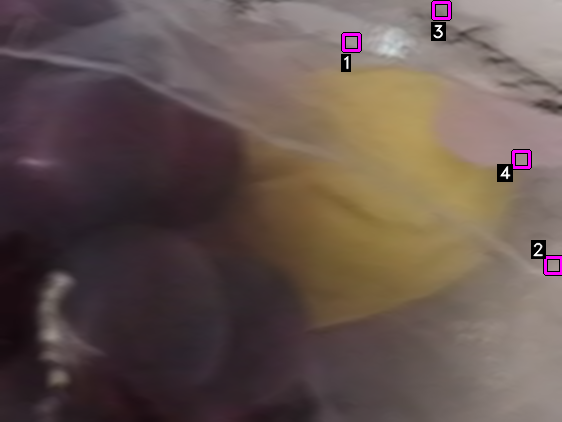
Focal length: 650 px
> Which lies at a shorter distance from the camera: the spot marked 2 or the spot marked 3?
the spot marked 2
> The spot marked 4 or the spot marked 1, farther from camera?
the spot marked 1
